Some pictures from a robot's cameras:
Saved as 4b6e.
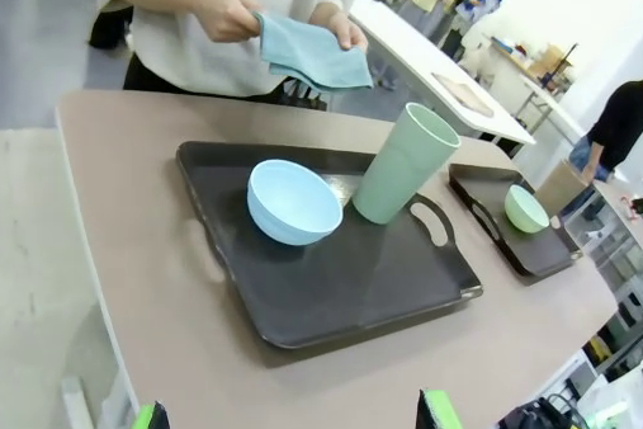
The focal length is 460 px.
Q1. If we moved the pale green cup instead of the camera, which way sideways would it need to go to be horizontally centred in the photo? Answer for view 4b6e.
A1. Left.

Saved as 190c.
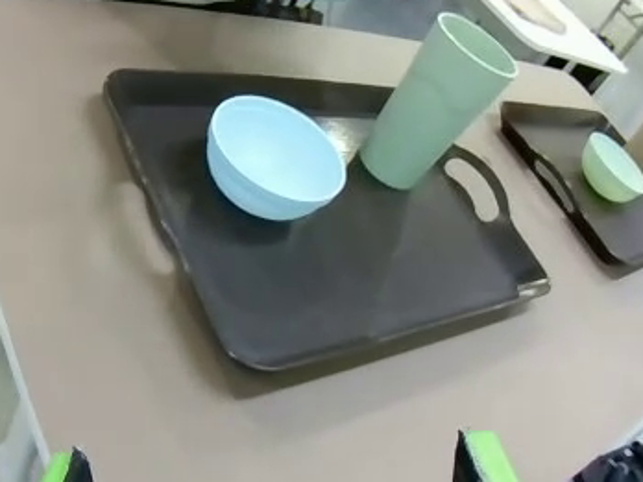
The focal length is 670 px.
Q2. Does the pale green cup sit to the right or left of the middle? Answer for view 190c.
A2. Right.

